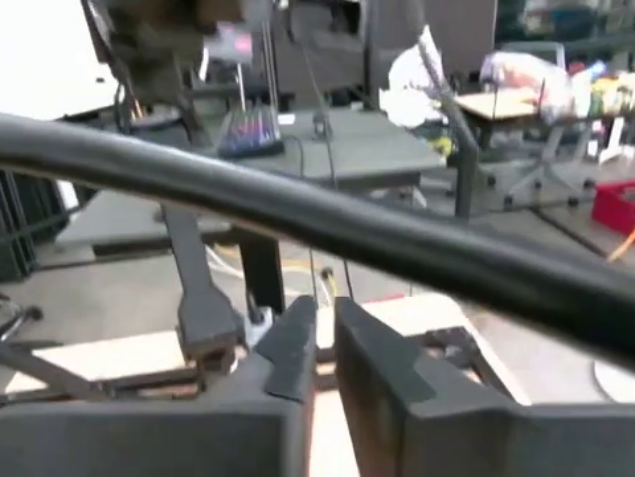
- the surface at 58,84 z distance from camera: 2.50 m
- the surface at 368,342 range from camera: 0.08 m
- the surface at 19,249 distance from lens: 2.46 m
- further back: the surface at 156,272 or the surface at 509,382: the surface at 156,272
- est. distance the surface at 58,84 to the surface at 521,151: 3.14 m
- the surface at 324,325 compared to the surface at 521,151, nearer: the surface at 324,325
